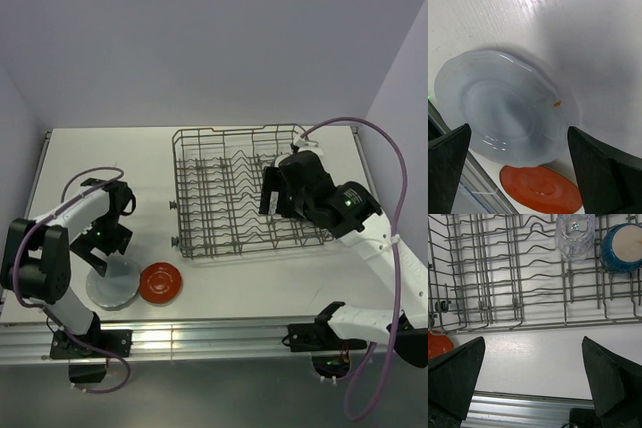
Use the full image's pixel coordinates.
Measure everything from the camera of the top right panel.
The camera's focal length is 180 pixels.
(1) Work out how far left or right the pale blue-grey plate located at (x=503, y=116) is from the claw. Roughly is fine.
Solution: 2 centimeters left.
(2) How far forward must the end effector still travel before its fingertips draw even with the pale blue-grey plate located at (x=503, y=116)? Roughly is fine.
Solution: Around 4 centimeters.
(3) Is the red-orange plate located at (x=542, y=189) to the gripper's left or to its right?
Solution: Right.
